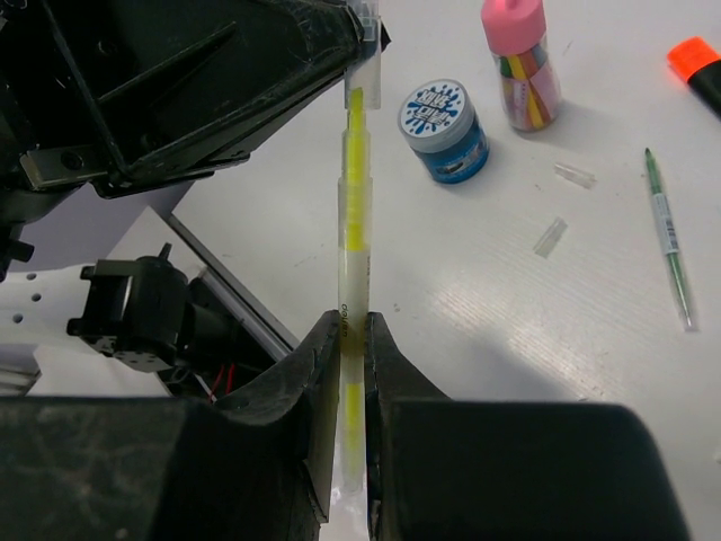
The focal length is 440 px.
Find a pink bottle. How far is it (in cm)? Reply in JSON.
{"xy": [514, 23], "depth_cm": 30.1}
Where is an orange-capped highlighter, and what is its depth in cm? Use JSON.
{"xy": [694, 61], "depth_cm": 33.9}
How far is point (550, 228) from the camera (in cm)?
35.6
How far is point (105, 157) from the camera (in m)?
0.135
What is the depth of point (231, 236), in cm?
53.9
